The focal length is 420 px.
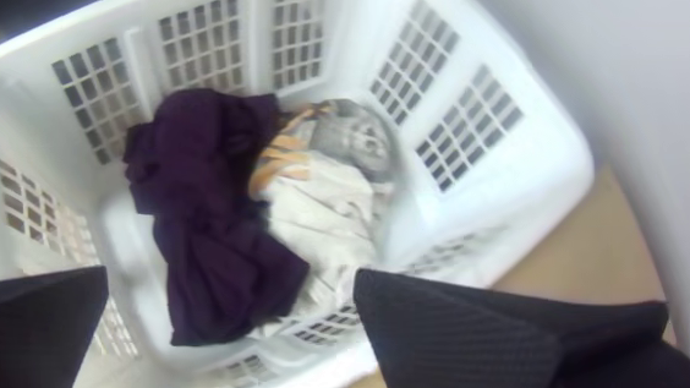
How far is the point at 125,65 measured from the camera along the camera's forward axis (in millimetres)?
410

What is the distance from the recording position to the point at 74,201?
17.03 inches

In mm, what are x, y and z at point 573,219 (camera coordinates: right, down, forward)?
(250, 29, 407)

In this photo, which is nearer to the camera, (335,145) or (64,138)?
(64,138)

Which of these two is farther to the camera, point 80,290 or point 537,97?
point 537,97

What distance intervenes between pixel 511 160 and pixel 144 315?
0.469 metres

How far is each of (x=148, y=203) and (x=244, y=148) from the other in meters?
0.140

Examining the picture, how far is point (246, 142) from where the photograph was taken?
52.4 cm

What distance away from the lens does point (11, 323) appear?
0.171ft

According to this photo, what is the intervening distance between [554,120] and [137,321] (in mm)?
520

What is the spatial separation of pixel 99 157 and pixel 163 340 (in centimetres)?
24.9

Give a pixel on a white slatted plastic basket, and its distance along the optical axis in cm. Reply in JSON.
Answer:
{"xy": [64, 34], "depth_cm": 32.7}

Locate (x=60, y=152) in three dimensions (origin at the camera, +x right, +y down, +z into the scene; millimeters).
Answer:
(-328, -47, 409)

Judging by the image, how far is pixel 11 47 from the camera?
29.5 centimetres

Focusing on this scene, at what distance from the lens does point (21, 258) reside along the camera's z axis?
27.2 cm

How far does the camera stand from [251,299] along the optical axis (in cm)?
42.8

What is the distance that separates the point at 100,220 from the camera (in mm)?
473

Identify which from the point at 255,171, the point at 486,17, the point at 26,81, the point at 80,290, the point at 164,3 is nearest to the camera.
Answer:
the point at 80,290
